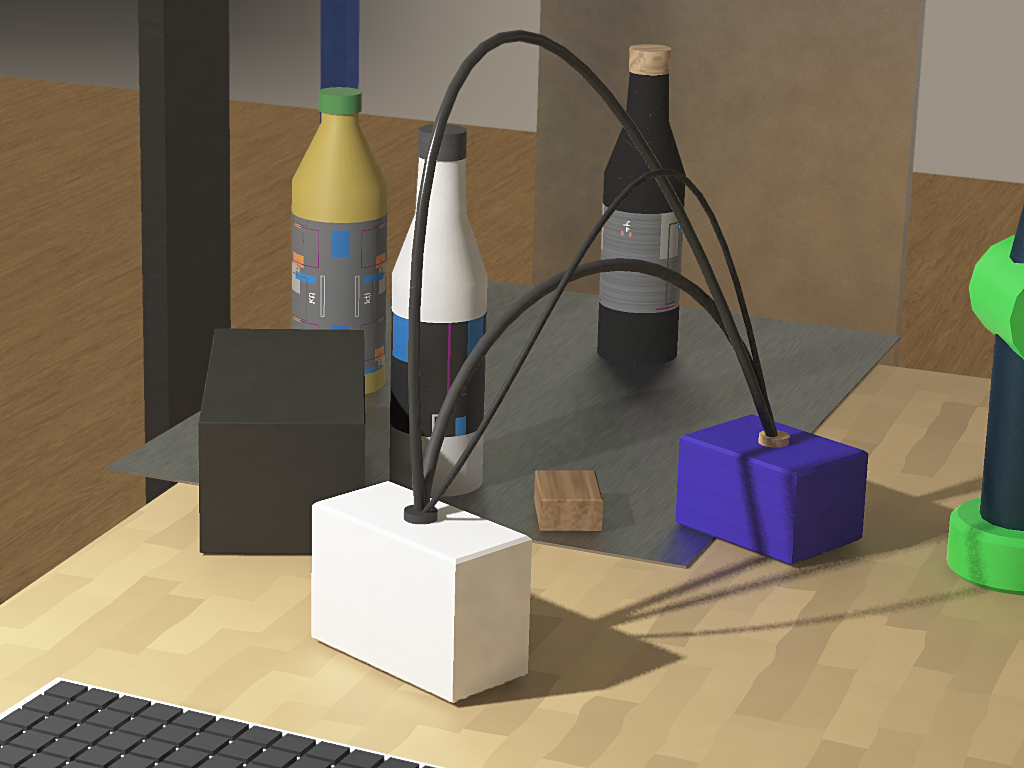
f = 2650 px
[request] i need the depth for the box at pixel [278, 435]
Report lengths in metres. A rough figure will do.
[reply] Roughly 1.6 m.
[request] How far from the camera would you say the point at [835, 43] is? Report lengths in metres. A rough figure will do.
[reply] Roughly 3.8 m.
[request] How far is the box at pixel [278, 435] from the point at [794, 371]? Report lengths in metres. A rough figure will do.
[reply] Roughly 0.5 m.
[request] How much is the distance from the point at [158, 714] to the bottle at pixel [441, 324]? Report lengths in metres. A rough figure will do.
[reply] Roughly 0.4 m.
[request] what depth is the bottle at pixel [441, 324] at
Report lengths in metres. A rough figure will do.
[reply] Roughly 1.6 m.
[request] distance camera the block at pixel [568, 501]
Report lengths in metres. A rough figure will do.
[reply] Roughly 1.6 m.
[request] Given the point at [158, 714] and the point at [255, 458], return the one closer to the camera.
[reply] The point at [158, 714].
